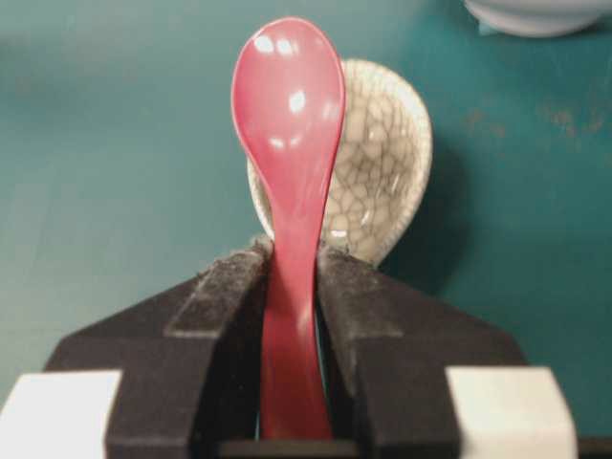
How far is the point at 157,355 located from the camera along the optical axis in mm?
75

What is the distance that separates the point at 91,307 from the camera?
0.23m

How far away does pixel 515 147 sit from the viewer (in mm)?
240

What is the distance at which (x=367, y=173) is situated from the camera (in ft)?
0.76

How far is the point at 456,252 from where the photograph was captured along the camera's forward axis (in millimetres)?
222

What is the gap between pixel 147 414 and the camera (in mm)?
65

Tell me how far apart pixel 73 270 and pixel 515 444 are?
0.21m

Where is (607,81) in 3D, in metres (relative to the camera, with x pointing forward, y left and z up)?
(0.249, -0.122, 0.063)

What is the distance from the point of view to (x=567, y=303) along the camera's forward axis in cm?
20.6

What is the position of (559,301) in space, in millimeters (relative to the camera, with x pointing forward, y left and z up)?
(207, -86, -21)

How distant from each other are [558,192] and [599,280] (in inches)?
1.45

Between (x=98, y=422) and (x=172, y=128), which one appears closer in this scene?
(x=98, y=422)

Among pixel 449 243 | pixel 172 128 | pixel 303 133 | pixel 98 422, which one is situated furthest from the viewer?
pixel 172 128

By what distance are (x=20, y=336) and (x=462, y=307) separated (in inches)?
6.32

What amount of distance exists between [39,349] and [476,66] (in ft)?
0.68

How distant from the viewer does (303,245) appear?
150 mm

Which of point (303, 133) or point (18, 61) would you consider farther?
point (18, 61)

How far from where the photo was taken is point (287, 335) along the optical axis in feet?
0.45

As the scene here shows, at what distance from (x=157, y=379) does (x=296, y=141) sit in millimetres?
100

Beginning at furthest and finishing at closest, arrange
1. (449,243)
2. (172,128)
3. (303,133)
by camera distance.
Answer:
(172,128) > (449,243) > (303,133)

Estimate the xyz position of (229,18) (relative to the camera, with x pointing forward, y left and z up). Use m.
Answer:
(0.300, 0.035, 0.106)

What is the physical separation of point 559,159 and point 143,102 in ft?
0.58

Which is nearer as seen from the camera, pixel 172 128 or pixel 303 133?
pixel 303 133
